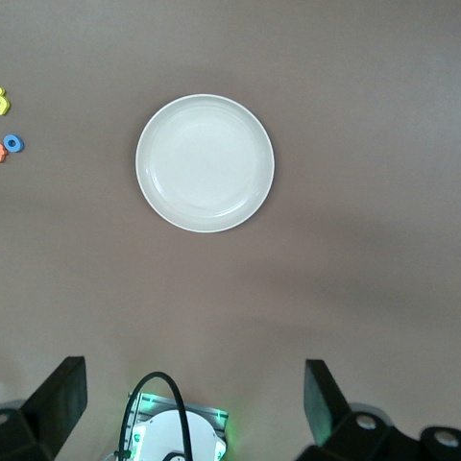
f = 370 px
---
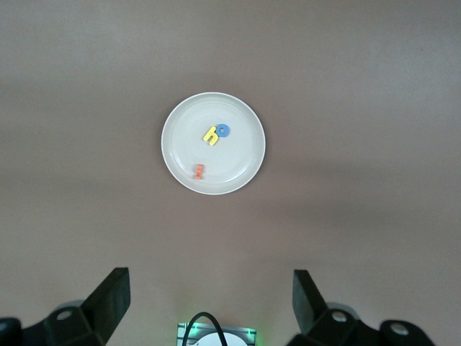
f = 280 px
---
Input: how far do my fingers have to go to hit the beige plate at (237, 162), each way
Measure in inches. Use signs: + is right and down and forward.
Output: [1.0, -1.4, 16.0]
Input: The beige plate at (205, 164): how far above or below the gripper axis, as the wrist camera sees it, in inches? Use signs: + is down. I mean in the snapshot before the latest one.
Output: -4.5
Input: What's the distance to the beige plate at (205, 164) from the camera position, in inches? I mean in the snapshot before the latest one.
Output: 21.7
